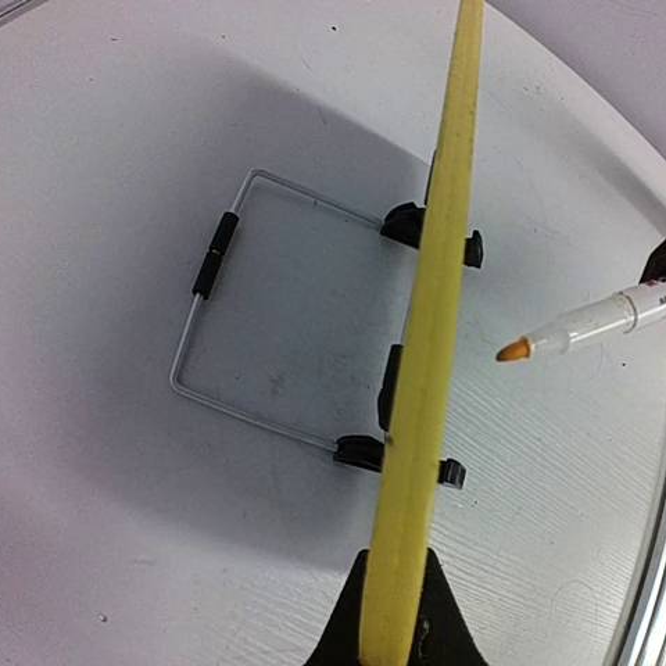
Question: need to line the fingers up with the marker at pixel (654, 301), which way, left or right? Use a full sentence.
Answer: To line up with the marker at pixel (654, 301), the gripper must shift right.

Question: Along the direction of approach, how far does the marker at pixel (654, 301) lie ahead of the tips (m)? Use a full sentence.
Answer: The forward offset of the marker at pixel (654, 301) from the gripper's fingertips along the gripper's pointing direction is 0.034 metres.

